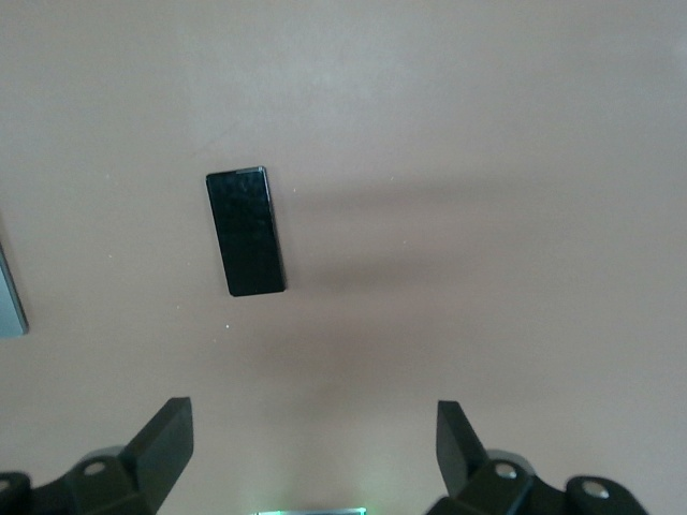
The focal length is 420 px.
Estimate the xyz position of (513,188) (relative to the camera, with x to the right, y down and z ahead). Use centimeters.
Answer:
(20.1, -8.5, 49.7)

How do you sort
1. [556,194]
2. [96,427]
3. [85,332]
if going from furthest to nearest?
1. [96,427]
2. [85,332]
3. [556,194]

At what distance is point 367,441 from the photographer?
0.61m

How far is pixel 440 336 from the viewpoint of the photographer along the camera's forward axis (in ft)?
1.83

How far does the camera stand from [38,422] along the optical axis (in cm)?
60.2

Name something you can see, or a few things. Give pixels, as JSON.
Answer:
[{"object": "phone", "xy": [311, 512]}]

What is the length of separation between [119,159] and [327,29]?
0.929ft

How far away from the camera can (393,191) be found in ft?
1.64

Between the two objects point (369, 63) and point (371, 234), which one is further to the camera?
point (371, 234)

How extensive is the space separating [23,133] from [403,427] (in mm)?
615

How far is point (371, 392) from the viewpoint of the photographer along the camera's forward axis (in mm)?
584

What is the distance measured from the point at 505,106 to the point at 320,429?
0.49 metres

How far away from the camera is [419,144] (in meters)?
0.48

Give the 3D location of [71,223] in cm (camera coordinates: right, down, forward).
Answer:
(-34.1, -4.4, 51.1)

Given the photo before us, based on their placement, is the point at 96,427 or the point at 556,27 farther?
the point at 96,427

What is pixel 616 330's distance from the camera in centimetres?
55.5

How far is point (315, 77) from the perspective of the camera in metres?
0.46

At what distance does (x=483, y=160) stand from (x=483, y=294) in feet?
0.56
